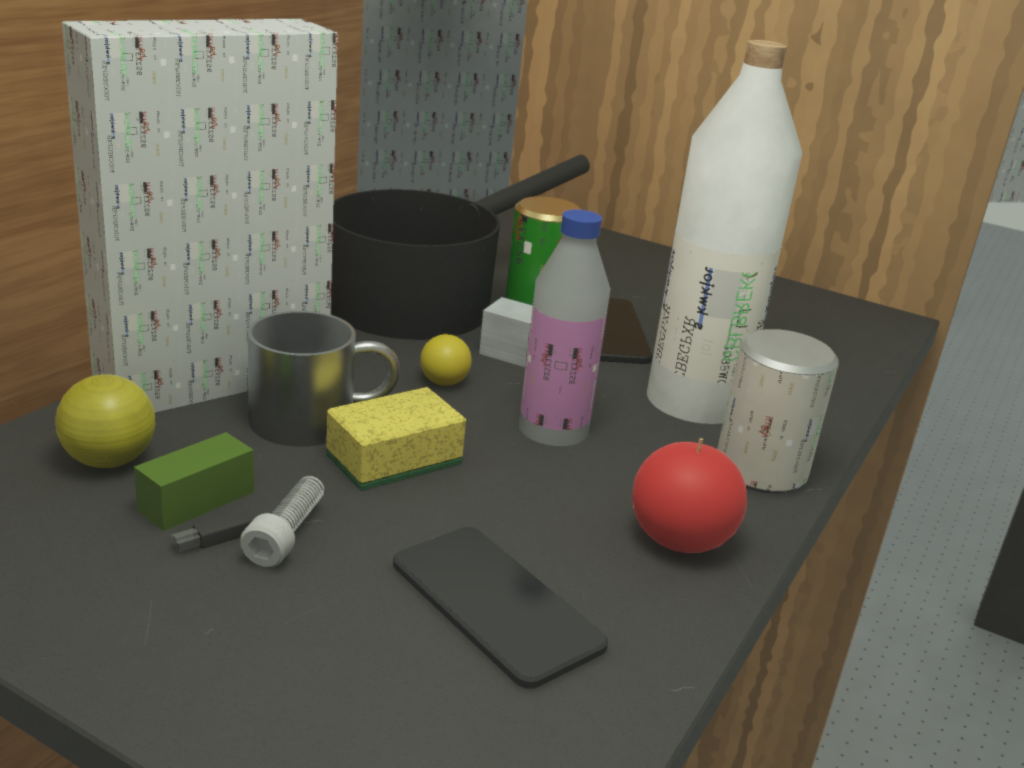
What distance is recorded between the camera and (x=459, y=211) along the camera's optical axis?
111.6cm

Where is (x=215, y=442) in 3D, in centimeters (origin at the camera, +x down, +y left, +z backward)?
(4.1, 20.8, -75.1)

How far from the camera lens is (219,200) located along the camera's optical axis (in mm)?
806

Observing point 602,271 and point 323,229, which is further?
point 323,229

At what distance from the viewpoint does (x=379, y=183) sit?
4207 millimetres

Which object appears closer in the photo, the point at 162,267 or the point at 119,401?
the point at 119,401

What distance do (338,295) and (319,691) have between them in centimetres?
50.5

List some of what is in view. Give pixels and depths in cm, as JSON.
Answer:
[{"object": "bolt", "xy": [280, 525], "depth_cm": 68.3}, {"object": "phone", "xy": [501, 606], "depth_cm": 66.5}]

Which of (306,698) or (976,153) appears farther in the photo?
(976,153)

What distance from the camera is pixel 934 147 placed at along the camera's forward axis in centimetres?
114.2

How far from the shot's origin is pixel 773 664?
147.8 cm

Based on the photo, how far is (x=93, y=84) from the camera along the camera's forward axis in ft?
2.346

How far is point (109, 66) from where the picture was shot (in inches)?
28.19

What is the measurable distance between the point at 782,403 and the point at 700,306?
4.95 inches

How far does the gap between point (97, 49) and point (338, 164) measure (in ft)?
2.694

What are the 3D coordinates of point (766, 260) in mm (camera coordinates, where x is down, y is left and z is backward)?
(-100, -206, -866)

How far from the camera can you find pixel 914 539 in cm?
245.0

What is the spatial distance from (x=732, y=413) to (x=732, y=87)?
10.02 inches
